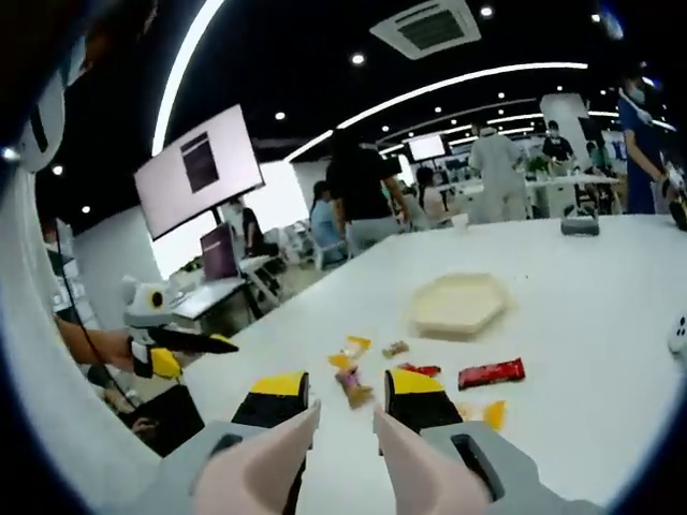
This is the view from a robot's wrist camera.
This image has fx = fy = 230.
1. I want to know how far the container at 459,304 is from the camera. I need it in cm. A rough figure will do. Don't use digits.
Forty-three centimetres.
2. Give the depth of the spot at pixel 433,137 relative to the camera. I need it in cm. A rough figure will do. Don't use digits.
Two hundred fifty-one centimetres.
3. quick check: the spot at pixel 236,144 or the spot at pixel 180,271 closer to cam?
The spot at pixel 236,144.
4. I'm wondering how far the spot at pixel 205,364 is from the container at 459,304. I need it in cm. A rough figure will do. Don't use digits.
Sixty-five centimetres.
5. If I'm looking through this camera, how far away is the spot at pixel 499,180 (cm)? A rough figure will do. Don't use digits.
One hundred seventy-three centimetres.
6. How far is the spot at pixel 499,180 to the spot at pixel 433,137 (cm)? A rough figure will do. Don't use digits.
One hundred twenty-two centimetres.
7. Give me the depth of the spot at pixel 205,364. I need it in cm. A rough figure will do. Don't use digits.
Forty-nine centimetres.
